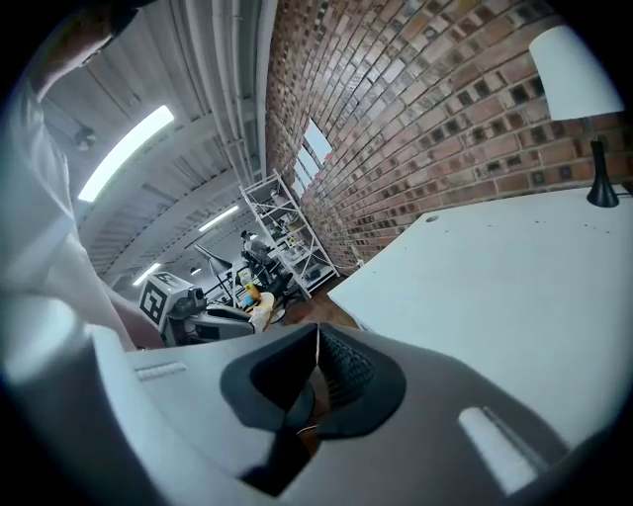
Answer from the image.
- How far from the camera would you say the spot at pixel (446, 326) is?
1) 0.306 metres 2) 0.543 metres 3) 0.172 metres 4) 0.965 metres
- 3
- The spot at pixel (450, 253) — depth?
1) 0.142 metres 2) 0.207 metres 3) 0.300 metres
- 3
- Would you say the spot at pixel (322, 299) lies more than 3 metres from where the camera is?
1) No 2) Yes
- 1
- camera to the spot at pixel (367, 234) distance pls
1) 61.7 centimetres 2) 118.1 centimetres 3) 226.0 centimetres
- 2
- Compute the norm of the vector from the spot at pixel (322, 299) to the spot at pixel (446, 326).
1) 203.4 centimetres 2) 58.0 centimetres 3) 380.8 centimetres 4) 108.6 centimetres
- 1
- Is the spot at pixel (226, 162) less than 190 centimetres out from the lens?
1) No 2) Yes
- 1
